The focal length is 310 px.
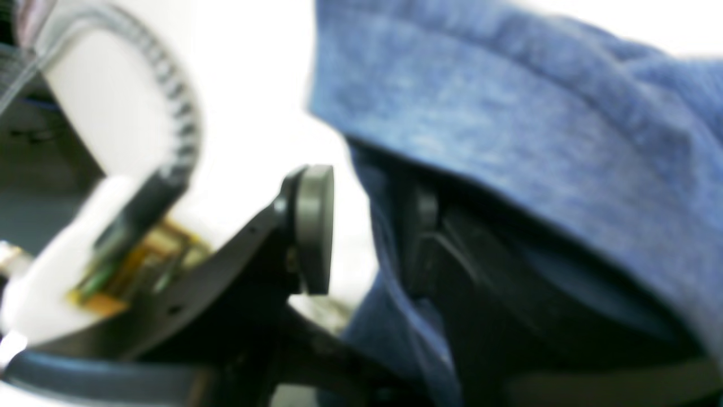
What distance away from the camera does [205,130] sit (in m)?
0.238

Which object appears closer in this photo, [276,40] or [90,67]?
[276,40]

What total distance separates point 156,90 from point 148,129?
35 mm

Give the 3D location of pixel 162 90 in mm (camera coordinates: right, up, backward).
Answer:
(-171, 97, -264)

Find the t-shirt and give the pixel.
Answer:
(508, 124)

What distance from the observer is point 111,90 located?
30.0cm

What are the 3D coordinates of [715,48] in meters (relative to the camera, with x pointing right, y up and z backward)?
(0.133, 0.058, -0.113)

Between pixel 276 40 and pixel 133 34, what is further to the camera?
pixel 133 34

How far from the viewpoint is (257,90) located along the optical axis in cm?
21.4

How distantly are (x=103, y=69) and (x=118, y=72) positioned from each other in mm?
32

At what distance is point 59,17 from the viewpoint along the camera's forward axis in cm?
36.0

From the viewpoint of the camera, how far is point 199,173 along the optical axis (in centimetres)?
24.0

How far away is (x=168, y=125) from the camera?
259 millimetres

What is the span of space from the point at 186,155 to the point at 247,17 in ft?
0.374

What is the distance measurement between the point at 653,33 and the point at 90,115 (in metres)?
0.442

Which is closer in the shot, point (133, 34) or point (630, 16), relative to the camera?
point (630, 16)

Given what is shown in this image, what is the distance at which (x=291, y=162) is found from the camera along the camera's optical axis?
19.9 cm

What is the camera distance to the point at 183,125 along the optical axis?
0.250 metres
